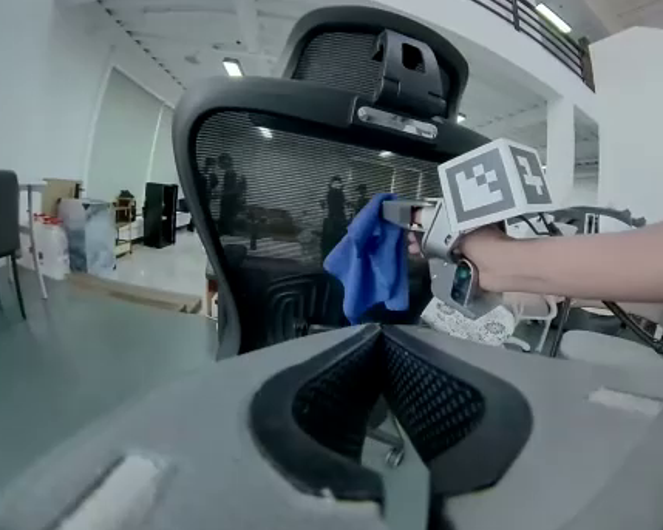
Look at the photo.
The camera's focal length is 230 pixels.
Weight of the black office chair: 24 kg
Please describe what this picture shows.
A person's hand operates a handheld gripper that holds a blue cloth against the mesh back of a black office chair in a spacious white-walled interior.
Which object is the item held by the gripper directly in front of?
The held item is in front of the mesh backrest of a black office chair.
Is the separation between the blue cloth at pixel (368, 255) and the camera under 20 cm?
No.
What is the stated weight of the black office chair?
The black office chair weighs 24 kg.
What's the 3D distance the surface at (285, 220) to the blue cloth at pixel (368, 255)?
Close to 13.2 cm.
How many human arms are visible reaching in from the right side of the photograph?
One arm.
